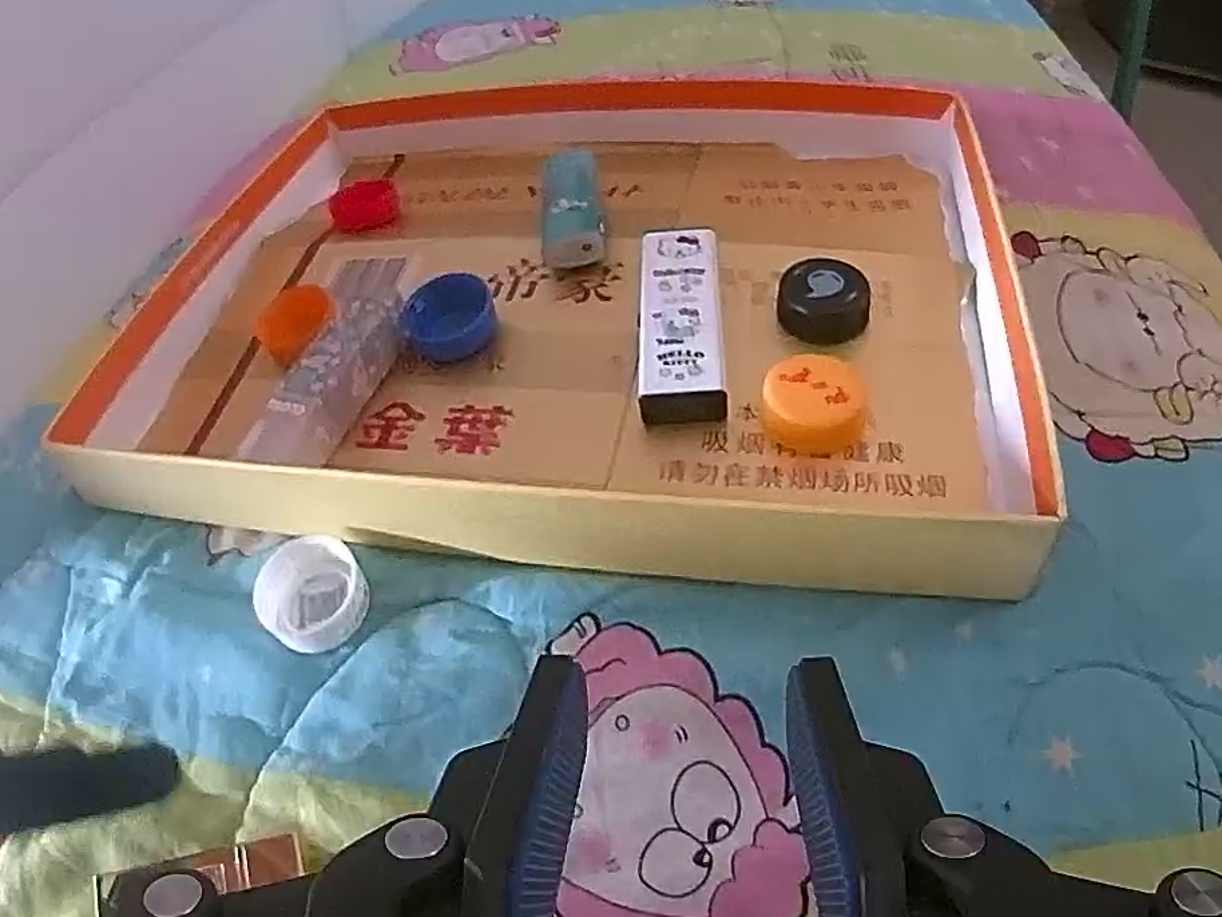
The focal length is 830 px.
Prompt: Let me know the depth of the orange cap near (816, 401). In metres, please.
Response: About 0.223 metres from the camera.

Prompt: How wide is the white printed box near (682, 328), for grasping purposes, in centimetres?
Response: It's about 2.5 centimetres across.

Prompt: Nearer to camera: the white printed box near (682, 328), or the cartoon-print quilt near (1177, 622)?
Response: The cartoon-print quilt is closer to the camera.

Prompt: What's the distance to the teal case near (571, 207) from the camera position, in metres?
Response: Depth: 0.284 metres.

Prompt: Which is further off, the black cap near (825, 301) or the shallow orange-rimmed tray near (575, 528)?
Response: The black cap, by depth.

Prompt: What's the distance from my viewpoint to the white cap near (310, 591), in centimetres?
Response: The camera is 19.8 centimetres from the white cap near (310, 591).

